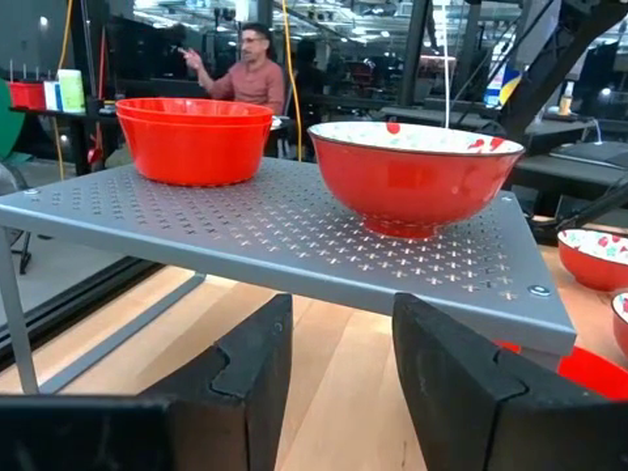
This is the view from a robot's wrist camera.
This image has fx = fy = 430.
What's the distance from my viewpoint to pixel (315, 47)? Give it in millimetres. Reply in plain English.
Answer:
Looking through the camera, pixel (315, 47) is about 3253 mm away.
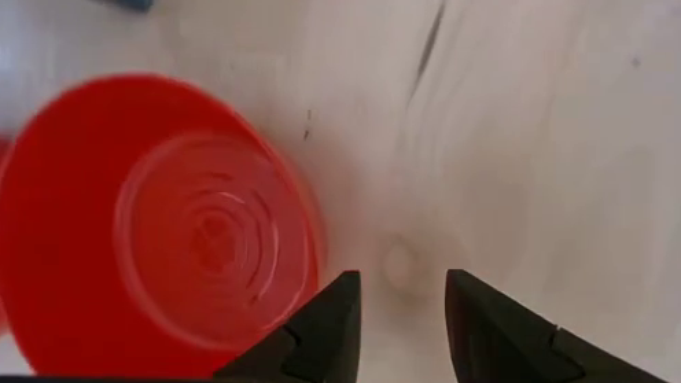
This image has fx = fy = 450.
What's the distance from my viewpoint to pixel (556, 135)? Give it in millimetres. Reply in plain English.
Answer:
Looking through the camera, pixel (556, 135) is about 161 mm away.
